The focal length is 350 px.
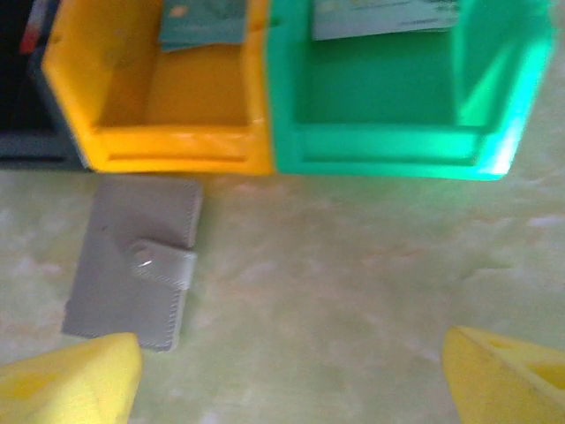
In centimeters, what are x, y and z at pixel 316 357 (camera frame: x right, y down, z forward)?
(1.8, 8.3, 19.7)

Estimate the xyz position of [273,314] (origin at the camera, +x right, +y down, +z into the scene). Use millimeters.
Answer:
(-7, 62, 207)

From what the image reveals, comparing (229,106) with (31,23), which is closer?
(229,106)

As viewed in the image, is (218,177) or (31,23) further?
(31,23)

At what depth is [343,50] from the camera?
236 mm

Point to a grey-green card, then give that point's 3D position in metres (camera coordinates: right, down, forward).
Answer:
(204,21), at (-0.060, -0.143, 0.255)

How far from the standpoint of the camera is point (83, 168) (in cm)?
22.1

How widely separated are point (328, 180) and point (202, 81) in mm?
120

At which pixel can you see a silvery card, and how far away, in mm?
[386, 16], 227 mm

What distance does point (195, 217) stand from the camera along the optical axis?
8.47 inches

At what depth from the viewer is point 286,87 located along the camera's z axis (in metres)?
0.168

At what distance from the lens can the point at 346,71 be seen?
0.762ft

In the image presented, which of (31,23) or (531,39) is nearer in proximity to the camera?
(531,39)

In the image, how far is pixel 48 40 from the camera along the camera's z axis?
7.35 inches

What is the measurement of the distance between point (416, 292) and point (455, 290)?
0.021 metres

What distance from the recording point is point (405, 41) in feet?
0.751

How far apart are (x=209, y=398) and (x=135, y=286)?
0.264ft

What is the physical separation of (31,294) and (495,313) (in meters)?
0.299

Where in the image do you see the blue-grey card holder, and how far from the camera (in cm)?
(135, 261), 21.1 cm

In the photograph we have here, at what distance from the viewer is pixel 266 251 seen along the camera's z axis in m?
0.218
